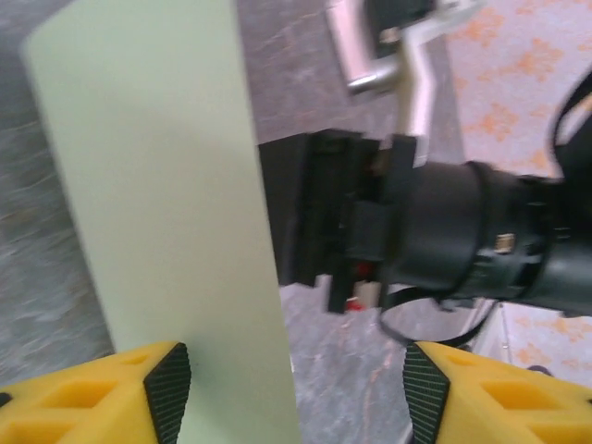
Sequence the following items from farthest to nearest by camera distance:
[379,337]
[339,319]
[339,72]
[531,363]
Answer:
[531,363]
[379,337]
[339,72]
[339,319]

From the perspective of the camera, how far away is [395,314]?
347mm

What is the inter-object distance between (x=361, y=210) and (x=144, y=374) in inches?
3.02

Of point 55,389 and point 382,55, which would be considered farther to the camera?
point 382,55

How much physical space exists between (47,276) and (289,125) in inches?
6.62

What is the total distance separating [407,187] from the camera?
116 mm

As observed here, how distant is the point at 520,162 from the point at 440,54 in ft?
0.720

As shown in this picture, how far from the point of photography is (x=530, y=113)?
1.762 ft

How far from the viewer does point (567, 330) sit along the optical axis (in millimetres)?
599

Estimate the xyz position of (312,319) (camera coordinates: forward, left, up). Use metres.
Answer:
(0.254, -0.014, -0.068)

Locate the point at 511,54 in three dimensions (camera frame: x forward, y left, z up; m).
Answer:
(0.528, -0.323, 0.247)

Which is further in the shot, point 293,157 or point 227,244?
point 293,157

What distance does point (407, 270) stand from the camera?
0.144m

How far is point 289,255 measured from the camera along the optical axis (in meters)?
0.142

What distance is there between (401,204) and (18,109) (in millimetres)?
143

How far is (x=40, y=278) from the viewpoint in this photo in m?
0.136

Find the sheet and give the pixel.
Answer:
(157,185)

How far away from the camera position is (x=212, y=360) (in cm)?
9.6
